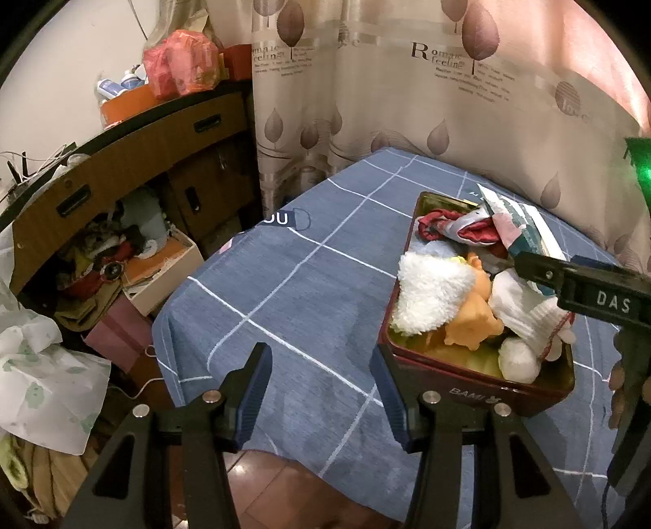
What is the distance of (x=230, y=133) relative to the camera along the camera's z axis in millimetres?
635

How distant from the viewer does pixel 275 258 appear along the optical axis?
0.27 metres

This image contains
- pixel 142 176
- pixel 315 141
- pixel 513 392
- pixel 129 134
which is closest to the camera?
pixel 513 392

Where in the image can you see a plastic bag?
[45, 374]

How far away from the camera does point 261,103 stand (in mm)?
476

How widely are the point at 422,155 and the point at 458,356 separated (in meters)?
0.51

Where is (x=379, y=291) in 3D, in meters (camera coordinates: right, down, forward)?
(0.057, 0.010, 0.240)

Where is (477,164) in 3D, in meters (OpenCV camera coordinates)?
(0.348, -0.259, 0.432)

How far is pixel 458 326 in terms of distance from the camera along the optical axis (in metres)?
0.17

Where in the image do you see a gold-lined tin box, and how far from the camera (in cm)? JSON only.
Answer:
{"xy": [468, 379], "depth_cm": 13.1}

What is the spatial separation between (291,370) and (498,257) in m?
0.22

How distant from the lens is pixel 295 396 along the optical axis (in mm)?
166

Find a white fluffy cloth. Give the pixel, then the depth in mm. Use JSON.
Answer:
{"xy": [431, 297], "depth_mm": 155}

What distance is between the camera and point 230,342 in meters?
0.20

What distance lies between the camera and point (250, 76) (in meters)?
0.55

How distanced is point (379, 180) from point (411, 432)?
0.41 metres

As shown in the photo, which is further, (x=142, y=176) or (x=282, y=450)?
(x=142, y=176)

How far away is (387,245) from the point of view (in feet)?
0.94

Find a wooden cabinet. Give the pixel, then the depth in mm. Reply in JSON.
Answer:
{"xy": [134, 163], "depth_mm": 425}

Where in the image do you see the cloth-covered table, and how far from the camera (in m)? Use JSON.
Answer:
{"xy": [293, 285], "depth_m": 0.244}

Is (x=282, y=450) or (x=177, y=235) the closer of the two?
(x=282, y=450)

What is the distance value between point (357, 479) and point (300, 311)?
0.488 ft

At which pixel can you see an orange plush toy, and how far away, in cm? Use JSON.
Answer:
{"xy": [472, 313], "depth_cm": 16.3}
